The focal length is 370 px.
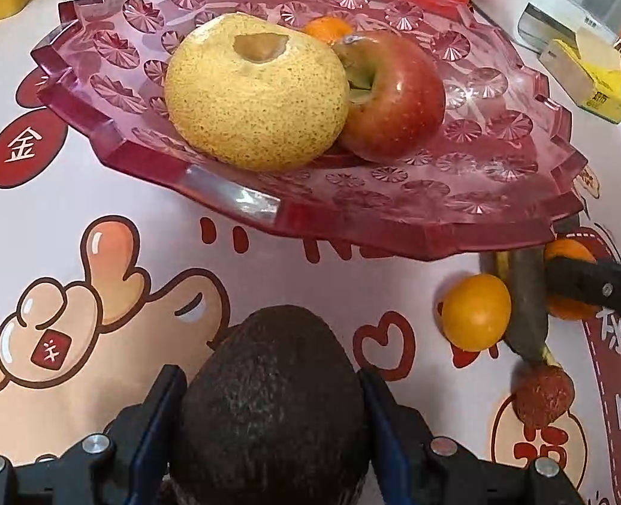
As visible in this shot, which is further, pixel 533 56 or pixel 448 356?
pixel 533 56

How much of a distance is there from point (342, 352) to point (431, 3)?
26.1 cm

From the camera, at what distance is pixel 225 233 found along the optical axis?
15.8cm

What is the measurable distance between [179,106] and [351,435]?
11.9cm

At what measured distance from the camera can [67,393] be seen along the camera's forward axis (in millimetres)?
109

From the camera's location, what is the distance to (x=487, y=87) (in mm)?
204

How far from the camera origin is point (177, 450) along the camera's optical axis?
8.0 centimetres

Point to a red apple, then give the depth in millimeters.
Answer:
[393, 95], 146 millimeters

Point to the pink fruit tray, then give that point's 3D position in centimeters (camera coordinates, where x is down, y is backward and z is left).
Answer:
(417, 228), at (-0.6, -9.0, -2.7)

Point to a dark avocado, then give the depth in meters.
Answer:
(270, 432), 0.077 meters

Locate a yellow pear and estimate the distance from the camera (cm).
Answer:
(255, 92), 11.2 cm

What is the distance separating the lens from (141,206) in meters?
0.15

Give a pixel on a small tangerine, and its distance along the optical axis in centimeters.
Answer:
(326, 29), 19.8 centimeters

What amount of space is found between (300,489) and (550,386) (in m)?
0.12

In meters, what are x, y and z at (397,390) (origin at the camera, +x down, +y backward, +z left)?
(0.055, -0.141, -0.037)

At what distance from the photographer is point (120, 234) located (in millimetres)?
146

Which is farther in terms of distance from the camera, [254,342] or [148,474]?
[254,342]

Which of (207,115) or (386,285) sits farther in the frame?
(386,285)

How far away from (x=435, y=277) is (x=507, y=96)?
12.8 cm

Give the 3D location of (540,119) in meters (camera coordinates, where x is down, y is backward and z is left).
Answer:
(-0.076, -0.169, -0.132)

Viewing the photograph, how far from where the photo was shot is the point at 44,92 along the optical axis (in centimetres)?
8.6

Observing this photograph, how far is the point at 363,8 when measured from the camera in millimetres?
236
